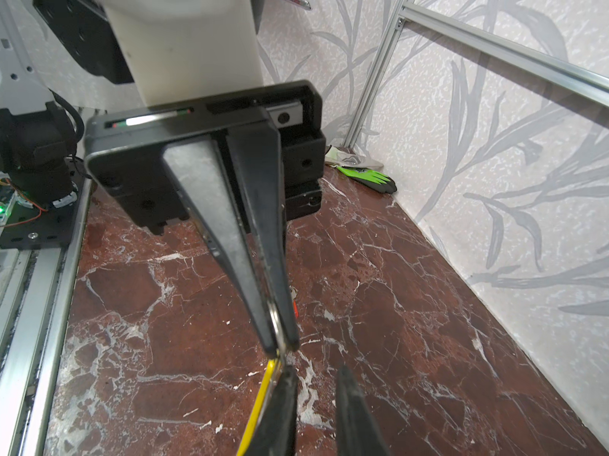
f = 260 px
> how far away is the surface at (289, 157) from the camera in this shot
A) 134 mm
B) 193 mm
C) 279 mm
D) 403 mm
A
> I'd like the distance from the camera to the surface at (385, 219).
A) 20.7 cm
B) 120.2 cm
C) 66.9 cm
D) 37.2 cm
C
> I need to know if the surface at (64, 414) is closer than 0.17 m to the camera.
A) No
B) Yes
A
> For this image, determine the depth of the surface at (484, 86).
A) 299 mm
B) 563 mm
B
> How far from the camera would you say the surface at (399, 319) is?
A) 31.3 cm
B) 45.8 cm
B
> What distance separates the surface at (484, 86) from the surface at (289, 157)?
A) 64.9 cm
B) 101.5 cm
A
